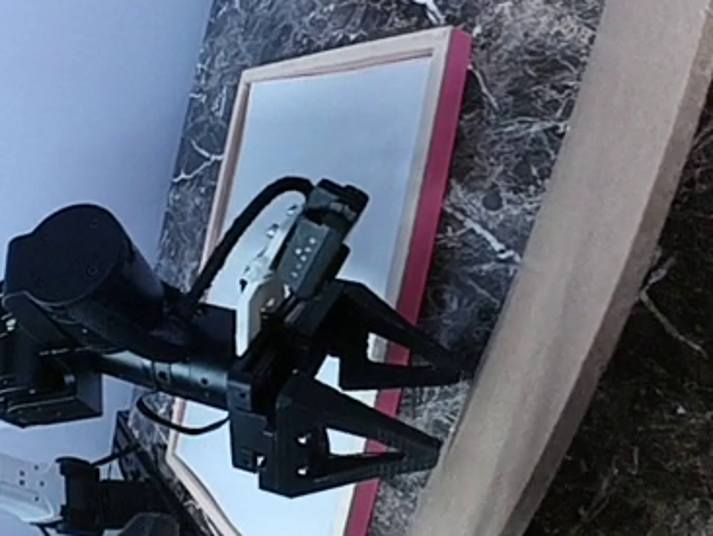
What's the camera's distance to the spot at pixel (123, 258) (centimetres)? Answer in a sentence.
The camera is 29.8 centimeters from the spot at pixel (123, 258).
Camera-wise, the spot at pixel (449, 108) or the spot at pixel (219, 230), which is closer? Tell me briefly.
Going with the spot at pixel (449, 108).
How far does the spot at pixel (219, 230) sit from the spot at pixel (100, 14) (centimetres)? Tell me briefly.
approx 39.5 centimeters
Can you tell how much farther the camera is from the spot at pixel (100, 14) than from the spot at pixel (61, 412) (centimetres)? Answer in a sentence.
That's about 47.0 centimeters.
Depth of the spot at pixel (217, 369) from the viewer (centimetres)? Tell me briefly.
Roughly 33.6 centimeters.
